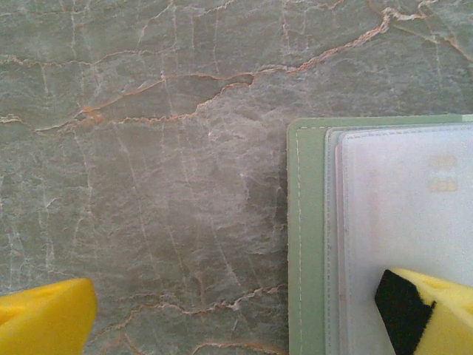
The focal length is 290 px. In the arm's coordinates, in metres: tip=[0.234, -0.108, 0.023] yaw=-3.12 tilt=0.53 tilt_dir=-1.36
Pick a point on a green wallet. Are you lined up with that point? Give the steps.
Green wallet: pixel (306, 132)
Where the gripper would land: (241, 272)
Error right in the image: about 0.025 m
Error up in the image: about 0.052 m
Image right, in the arm's axes = (cos(yaw), sin(yaw)) = (cos(-3.12), sin(-3.12)) = (-1.000, -0.022)
Image up, in the arm's axes = (-sin(yaw), cos(yaw)) = (0.022, -1.000)
Move = error right * image right + error up * image up = 0.025 * (-1.000, -0.022) + 0.052 * (0.022, -1.000) = (-0.024, -0.053) m
New position = tip + move = (0.234, -0.108) + (-0.024, -0.053) = (0.210, -0.161) m
Length of the move = sqrt((-0.024)^2 + (-0.053)^2) = 0.058 m
Lined up (within 0.02 m)? 0.058 >= 0.02, so no
